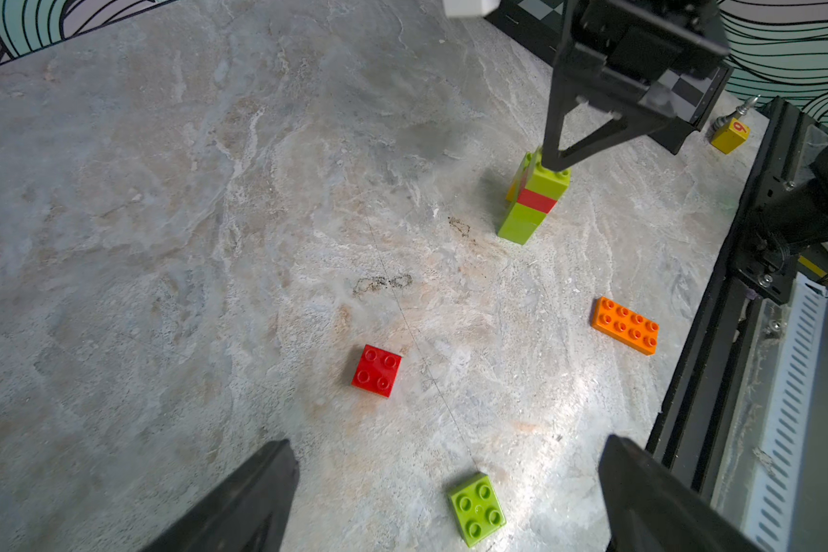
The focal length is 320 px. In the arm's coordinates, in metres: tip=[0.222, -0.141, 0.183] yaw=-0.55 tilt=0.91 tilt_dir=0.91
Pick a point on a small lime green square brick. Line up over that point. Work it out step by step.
Small lime green square brick: pixel (472, 499)
Where the gripper would land: (413, 438)
Error right in the image ~ 0.046 m
Error up in the image ~ -0.039 m
Image right, in the arm's axes = (cos(yaw), sin(yaw)) = (cos(-0.55), sin(-0.55)) = (0.853, -0.523)
Image up, in the arm's axes = (-sin(yaw), cos(yaw)) = (0.523, 0.853)
Move = error right * image right + error up * image up = 0.046 * (0.853, -0.523) + (-0.039) * (0.523, 0.853) = (0.019, -0.057) m
Target = tip + move = (0.222, -0.141) + (0.019, -0.057) = (0.241, -0.198) m
Distance to move = sqrt(0.019**2 + (-0.057)**2) = 0.060 m
Lined up before the move (within 0.02 m)? 0.060 >= 0.02, so no
